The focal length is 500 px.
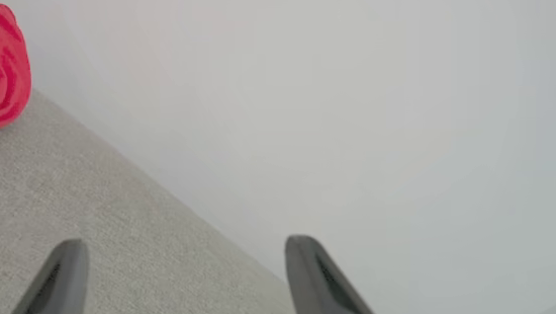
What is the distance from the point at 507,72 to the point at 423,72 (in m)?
0.10

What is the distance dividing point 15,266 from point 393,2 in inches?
18.04

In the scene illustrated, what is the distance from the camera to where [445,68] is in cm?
59.9

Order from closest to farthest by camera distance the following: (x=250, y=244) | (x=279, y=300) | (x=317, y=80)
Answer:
(x=279, y=300), (x=317, y=80), (x=250, y=244)

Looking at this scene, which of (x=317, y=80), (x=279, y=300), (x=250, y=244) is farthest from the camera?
(x=250, y=244)

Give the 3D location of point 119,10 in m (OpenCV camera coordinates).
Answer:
(-0.167, -0.156, 0.515)

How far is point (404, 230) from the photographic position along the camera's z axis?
0.70 metres

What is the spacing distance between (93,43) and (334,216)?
0.37 meters

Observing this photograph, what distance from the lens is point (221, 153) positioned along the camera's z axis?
0.61m

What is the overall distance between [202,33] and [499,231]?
48.2 centimetres

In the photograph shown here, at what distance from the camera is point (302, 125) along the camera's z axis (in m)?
0.61

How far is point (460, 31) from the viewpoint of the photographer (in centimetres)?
58.1

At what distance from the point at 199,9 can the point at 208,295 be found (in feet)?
1.02

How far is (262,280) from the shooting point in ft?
1.43

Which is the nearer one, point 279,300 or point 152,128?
point 279,300

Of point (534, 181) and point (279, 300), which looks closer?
point (279, 300)

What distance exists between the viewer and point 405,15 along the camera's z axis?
0.56 meters

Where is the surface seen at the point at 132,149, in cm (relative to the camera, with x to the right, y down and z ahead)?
(-17.7, -1.0, 59.3)

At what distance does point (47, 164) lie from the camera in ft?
1.07

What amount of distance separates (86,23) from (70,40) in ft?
0.09

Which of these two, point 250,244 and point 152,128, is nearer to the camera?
point 152,128

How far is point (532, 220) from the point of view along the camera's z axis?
0.72 meters

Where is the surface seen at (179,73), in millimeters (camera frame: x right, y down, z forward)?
(-111, -95, 557)
